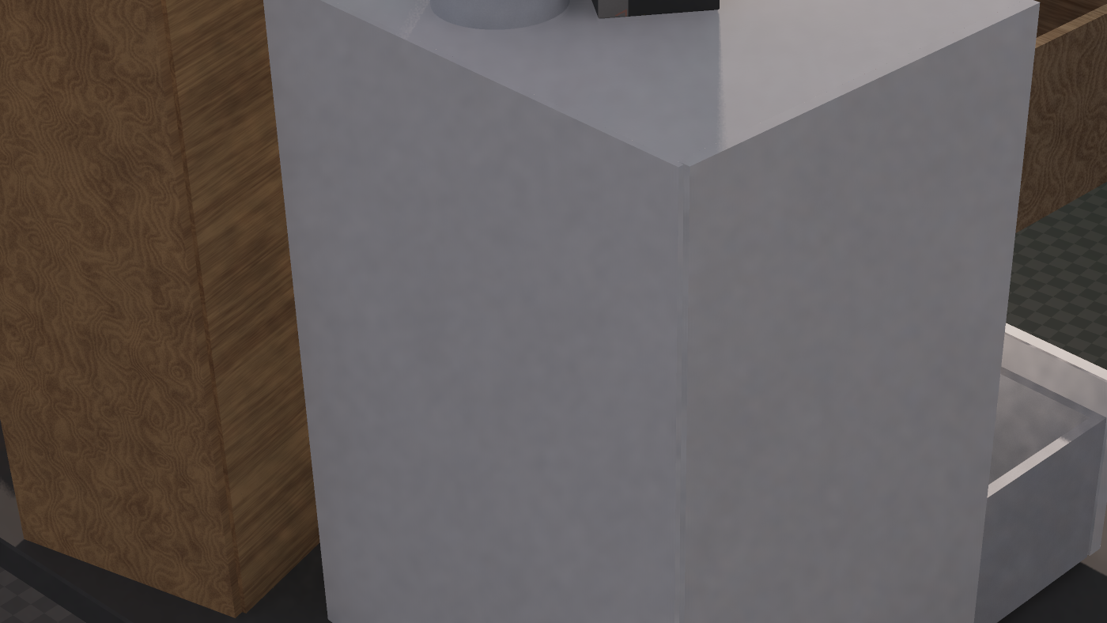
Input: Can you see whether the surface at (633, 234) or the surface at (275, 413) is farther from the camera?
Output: the surface at (275, 413)
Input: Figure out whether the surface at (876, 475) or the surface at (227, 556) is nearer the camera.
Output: the surface at (876, 475)
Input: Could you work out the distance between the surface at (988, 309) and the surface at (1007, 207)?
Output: 6.4 cm
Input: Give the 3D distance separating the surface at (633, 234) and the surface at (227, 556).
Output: 51.0 cm
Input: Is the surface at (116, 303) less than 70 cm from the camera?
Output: no
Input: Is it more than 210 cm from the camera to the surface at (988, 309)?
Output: no
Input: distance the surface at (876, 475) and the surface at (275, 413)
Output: 43.1 cm
